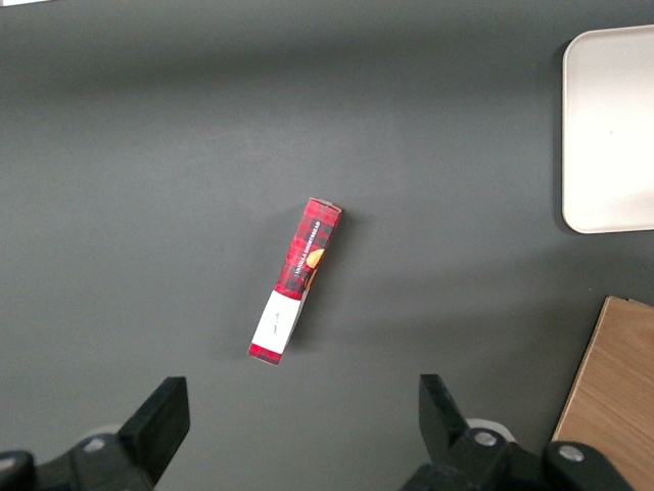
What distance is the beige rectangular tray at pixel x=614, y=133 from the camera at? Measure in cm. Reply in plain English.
It's 53.0 cm away.
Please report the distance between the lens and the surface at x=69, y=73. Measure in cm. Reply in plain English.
Looks like 53.8 cm.
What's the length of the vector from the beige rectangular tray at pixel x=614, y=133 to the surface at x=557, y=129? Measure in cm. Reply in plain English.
That's roughly 7.7 cm.
